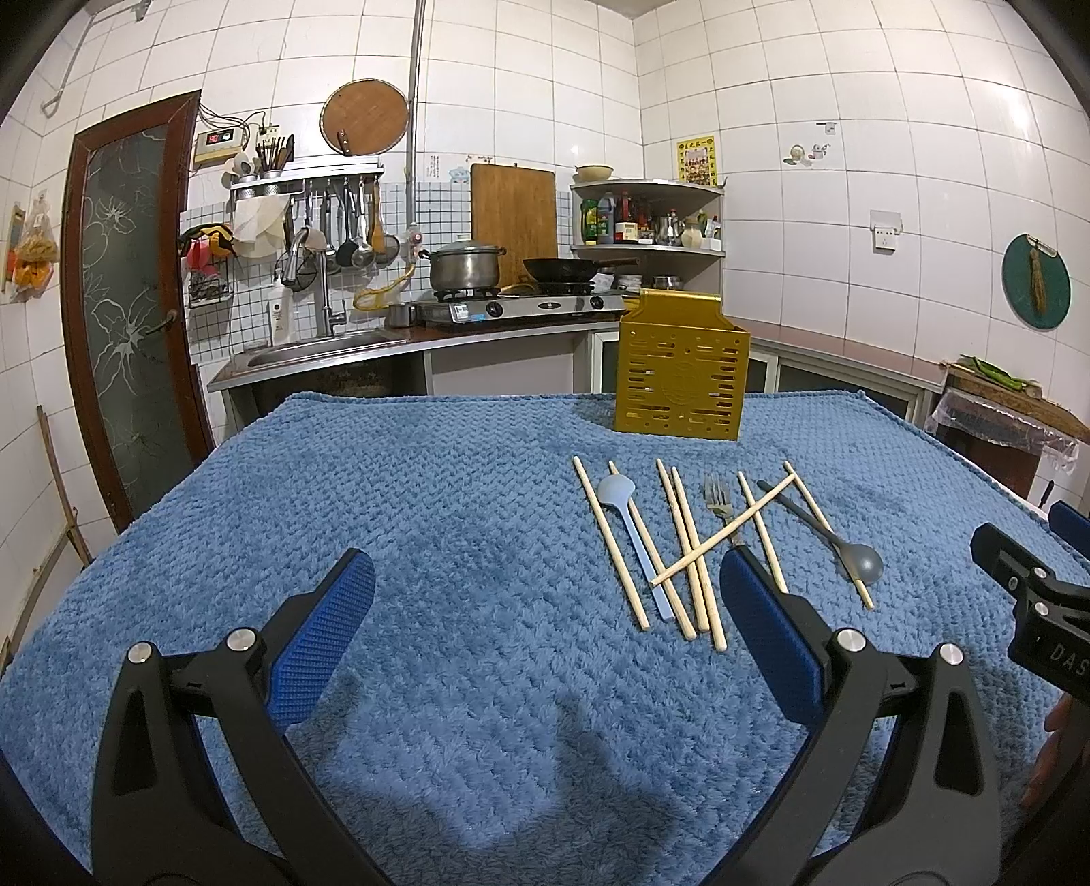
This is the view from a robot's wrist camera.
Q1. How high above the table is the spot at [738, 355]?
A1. 99 mm

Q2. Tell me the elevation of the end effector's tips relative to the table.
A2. 104 mm

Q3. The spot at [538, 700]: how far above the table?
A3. 0 mm

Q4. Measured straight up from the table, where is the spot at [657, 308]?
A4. 137 mm

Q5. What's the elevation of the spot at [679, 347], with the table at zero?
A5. 103 mm

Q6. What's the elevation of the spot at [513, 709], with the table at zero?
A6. 0 mm

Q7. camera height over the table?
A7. 187 mm

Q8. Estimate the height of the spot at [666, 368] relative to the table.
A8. 77 mm

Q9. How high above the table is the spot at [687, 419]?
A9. 18 mm

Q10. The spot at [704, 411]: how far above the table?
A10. 30 mm

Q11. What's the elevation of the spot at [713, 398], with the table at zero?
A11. 47 mm

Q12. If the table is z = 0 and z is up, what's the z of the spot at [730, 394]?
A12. 54 mm

